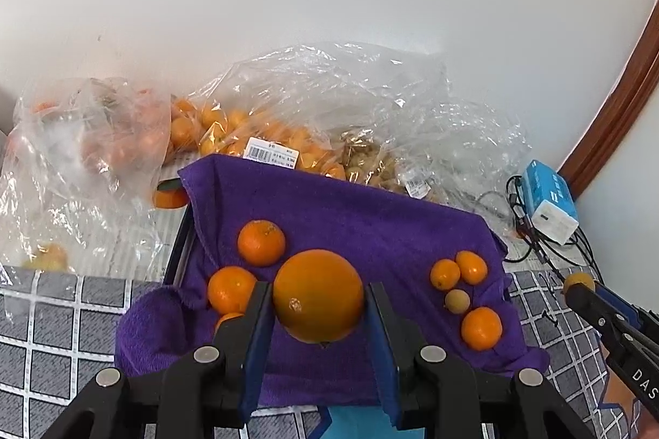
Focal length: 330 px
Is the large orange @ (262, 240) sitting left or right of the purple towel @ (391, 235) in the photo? left
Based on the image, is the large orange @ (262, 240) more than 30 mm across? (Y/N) Y
